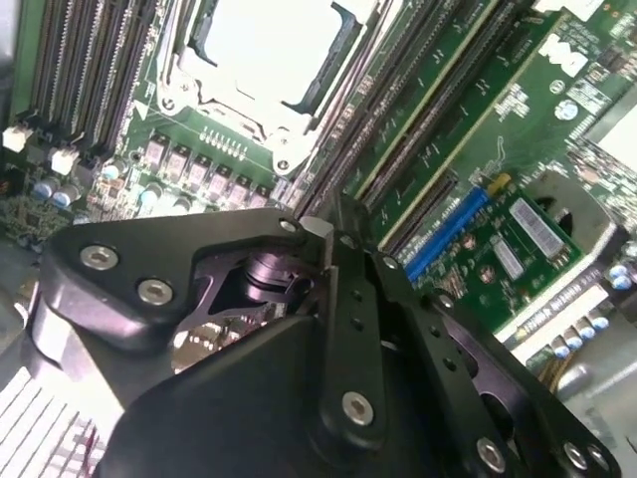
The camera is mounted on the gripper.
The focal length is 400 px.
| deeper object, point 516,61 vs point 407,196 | Point 407,196 |
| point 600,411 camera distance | 8 in |
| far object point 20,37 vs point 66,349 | Point 20,37 |
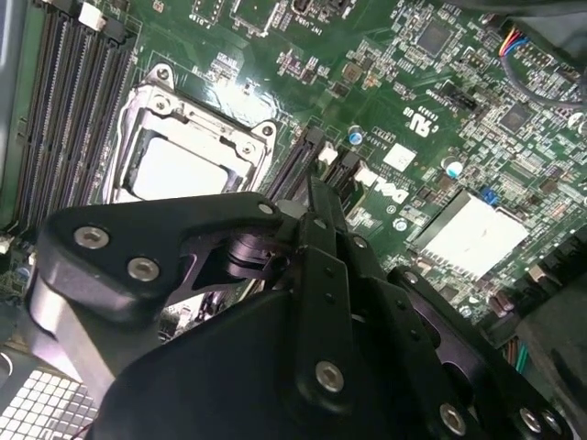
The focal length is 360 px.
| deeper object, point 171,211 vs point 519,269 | Point 519,269 |
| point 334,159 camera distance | 7 in |
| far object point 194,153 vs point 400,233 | Point 400,233 |
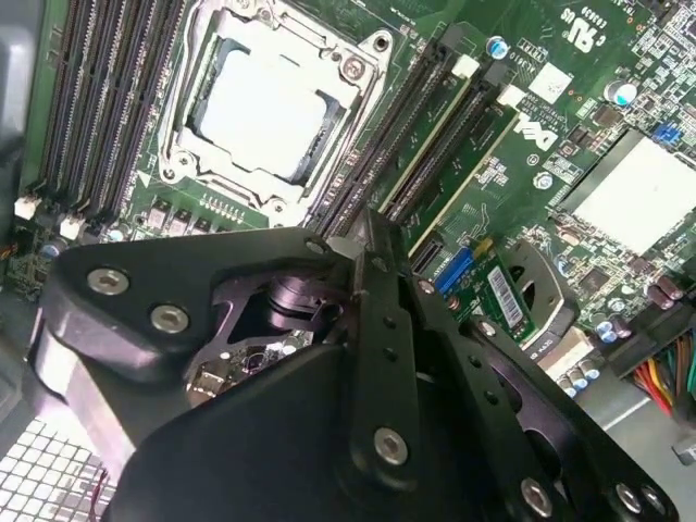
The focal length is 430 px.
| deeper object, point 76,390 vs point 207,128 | Point 207,128 |
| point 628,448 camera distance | 9 in |
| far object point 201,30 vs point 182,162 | Point 182,162 |
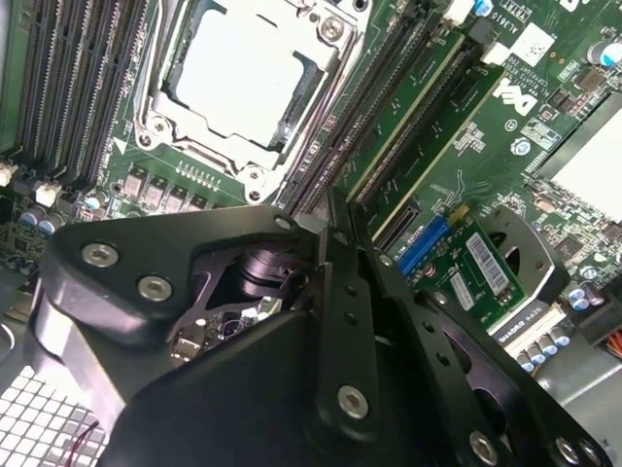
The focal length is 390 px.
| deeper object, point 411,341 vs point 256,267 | Point 256,267 |
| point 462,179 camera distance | 7 in |
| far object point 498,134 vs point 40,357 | Point 498,134 |
